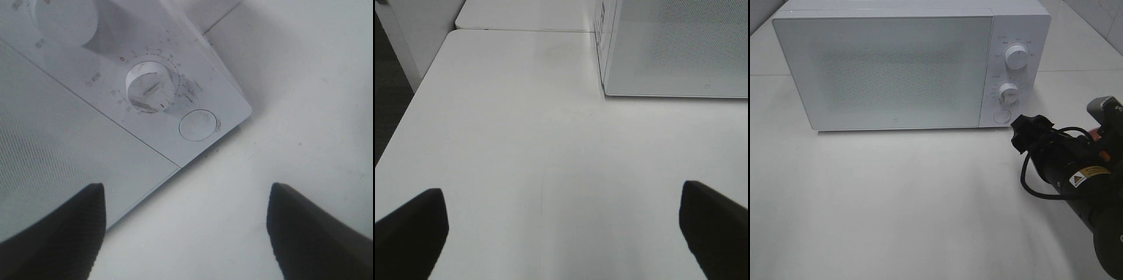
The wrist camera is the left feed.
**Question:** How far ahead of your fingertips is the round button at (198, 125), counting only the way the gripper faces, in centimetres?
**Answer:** 14.6

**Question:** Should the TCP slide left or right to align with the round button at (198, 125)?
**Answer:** right

